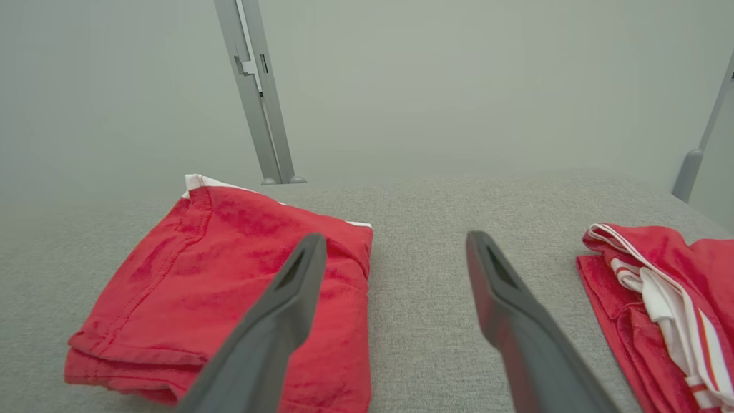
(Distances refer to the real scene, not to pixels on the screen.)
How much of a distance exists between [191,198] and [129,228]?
0.171 meters

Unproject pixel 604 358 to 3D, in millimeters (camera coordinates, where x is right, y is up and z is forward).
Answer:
(148, -95, 208)

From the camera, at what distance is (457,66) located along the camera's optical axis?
0.706 m

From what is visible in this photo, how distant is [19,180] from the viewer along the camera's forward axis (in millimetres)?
837

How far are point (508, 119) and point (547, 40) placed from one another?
6.54 inches

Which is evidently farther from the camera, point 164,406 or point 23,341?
point 23,341

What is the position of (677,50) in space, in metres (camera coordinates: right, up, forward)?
(0.635, 0.321, 0.680)

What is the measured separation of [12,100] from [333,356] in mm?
975

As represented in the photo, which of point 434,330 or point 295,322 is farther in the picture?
point 434,330

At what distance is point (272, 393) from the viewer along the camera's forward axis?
0.068 m

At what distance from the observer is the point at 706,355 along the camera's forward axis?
17.4cm

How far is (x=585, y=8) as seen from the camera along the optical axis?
2.133 ft

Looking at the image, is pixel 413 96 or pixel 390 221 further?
pixel 413 96

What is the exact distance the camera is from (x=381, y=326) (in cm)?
24.4

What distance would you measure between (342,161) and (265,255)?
0.577 m

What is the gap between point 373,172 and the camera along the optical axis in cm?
80.6

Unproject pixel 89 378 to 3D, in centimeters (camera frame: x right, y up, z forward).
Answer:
(-14.6, -9.1, 18.4)

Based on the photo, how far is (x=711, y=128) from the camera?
2.439ft

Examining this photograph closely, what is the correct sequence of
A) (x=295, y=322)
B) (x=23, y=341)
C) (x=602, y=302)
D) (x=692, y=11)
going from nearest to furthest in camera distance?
(x=295, y=322), (x=602, y=302), (x=23, y=341), (x=692, y=11)

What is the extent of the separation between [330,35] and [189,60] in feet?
0.933

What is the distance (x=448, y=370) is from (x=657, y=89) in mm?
839

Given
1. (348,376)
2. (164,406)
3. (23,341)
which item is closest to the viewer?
(348,376)

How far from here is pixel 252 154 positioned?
0.802 meters
